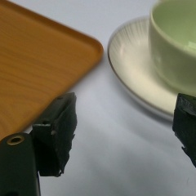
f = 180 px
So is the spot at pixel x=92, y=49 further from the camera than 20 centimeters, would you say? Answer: yes
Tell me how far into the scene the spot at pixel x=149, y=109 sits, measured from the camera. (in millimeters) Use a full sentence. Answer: In camera coordinates, the spot at pixel x=149, y=109 has a depth of 172 millimeters.
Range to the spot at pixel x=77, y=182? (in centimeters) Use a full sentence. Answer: The spot at pixel x=77, y=182 is at a depth of 14.2 centimeters.
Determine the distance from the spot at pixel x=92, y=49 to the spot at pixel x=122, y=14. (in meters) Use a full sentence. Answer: Measured in 3D, the distance from the spot at pixel x=92, y=49 to the spot at pixel x=122, y=14 is 0.129 meters.
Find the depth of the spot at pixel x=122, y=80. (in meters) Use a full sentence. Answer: In camera coordinates, the spot at pixel x=122, y=80 has a depth of 0.181 meters.
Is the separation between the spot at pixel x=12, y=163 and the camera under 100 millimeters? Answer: yes
